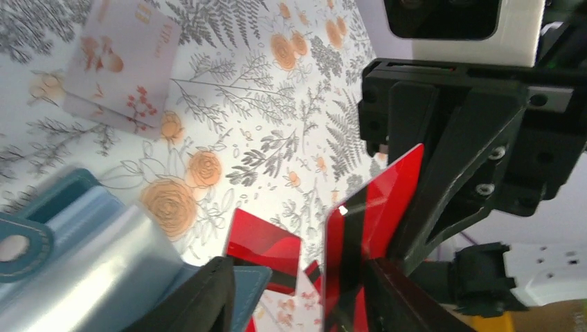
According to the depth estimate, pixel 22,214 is 13.4 cm from the camera.
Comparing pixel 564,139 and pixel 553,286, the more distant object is pixel 553,286.
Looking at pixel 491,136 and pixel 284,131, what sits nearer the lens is pixel 491,136.
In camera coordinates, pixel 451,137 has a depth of 11.4 cm.
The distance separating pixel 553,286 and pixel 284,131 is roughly 35.3 cm.
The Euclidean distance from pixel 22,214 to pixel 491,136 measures 20.0 cm.
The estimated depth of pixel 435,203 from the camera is 10.5 cm.
